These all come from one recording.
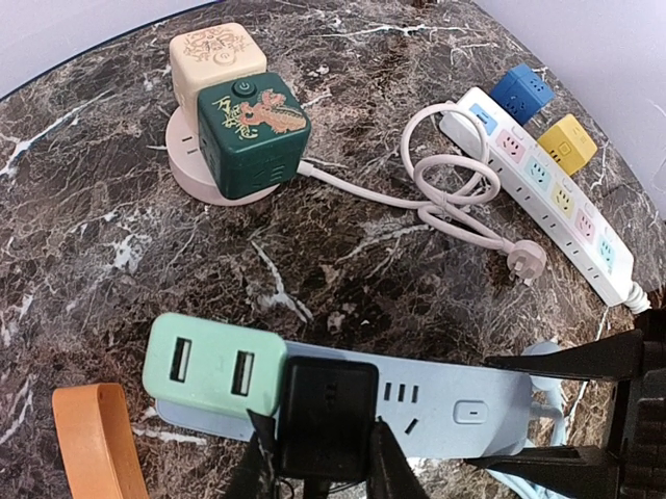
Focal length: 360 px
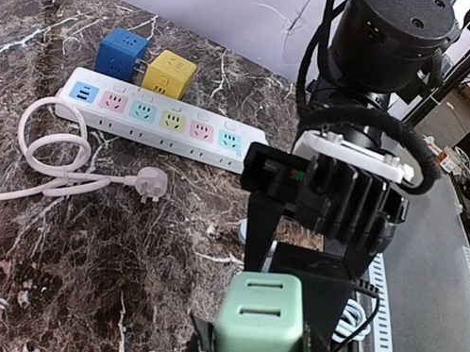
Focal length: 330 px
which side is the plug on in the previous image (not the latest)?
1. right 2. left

1

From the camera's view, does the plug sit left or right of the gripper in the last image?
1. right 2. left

2

